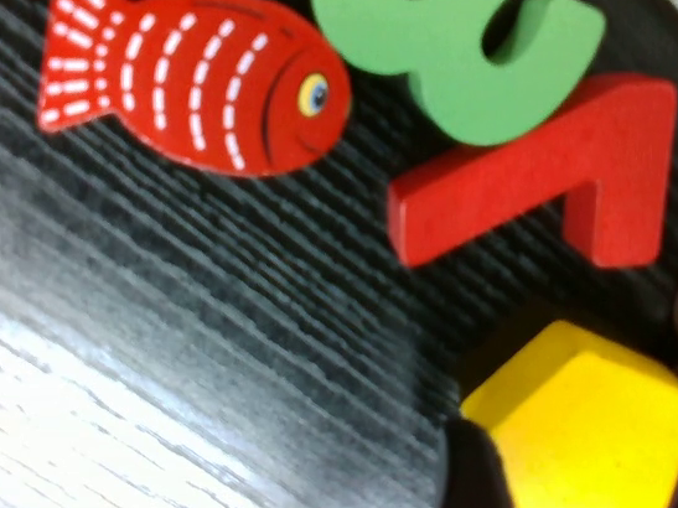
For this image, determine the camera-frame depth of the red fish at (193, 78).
9.4 cm

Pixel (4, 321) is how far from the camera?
11.5 cm

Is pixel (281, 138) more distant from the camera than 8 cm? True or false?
true

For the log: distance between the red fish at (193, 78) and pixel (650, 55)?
6.4 cm

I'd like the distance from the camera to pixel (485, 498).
8.9 cm

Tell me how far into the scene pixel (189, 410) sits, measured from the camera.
12.3 cm

